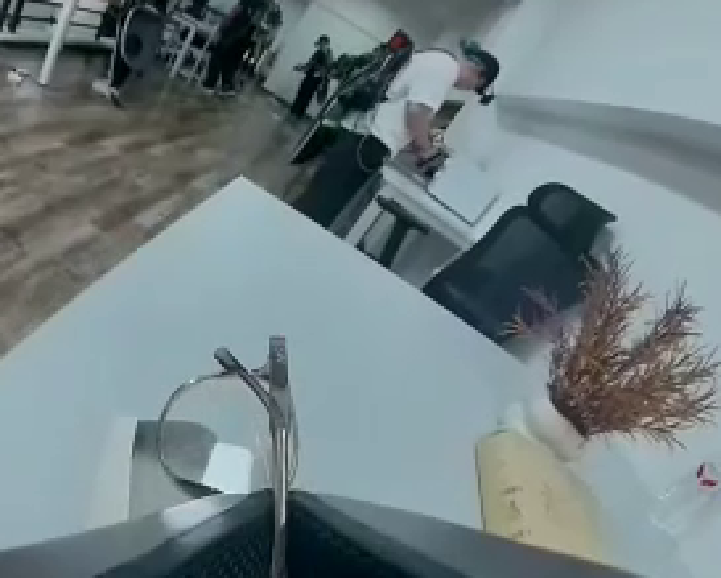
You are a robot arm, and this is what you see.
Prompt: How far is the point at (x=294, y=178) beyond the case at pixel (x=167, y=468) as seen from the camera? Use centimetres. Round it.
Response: Around 356 cm

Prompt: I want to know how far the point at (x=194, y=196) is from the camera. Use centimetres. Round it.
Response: Around 221 cm

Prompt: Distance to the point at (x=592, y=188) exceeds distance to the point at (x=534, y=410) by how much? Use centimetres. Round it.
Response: Around 99 cm

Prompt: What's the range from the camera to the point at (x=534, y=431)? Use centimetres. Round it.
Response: Around 44 cm

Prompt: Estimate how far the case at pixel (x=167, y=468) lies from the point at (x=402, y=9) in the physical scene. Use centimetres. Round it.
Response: Around 524 cm

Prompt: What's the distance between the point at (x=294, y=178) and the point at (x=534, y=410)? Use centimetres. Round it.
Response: Around 361 cm

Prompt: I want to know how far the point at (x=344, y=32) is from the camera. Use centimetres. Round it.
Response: Around 457 cm

